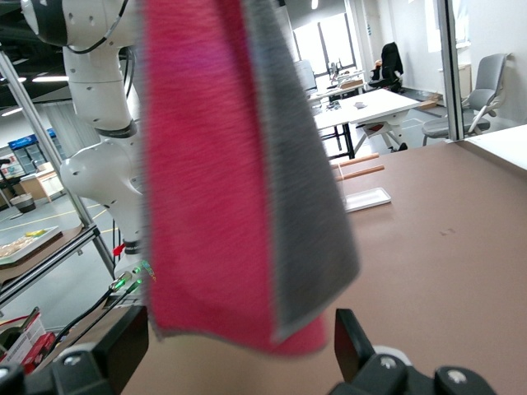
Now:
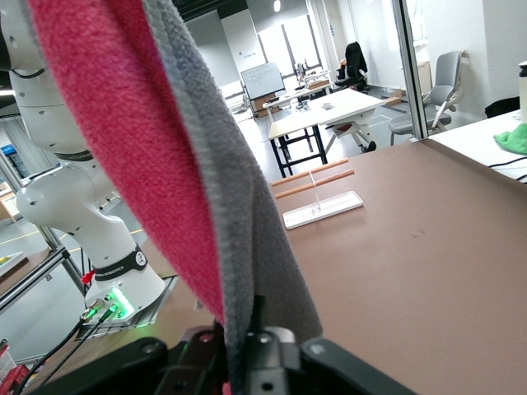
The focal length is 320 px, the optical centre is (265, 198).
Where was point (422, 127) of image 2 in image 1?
[458, 129]
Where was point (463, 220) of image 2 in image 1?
[496, 221]
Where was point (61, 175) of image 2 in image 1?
[101, 150]
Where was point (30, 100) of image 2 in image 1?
[80, 76]
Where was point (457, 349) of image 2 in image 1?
[482, 345]
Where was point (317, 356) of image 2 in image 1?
on the gripper
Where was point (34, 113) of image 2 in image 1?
[82, 89]
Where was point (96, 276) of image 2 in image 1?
[126, 249]
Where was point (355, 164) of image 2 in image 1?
[385, 161]
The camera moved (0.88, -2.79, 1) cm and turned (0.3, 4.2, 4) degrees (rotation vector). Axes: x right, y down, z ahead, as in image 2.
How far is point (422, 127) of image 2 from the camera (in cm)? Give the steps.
In image 1: (458, 129)
Lens distortion: small
Corrected for the turn = (458, 129) rotated by (-0.3, -4.2, -4) degrees = (422, 121)
Parallax in y = 121 - 127 = -6 px, too small to triangulate
Depth by eye: about 125.9 cm
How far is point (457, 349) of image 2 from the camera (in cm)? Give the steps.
In image 1: (482, 345)
Lens distortion: small
Corrected for the turn = (482, 345) rotated by (-0.3, -4.2, -4) degrees = (459, 326)
Parallax in y = 326 - 349 = -23 px
Pixels from centre = 326 - 198 = 128 px
Depth = (focal length * move down - pixels from centre * move ahead) / parallax = (320 * (-2.79) - 128 * 1) / (-23) = (-892.8 - 128) / (-23) = -1020.8 / (-23) = 44.4 cm
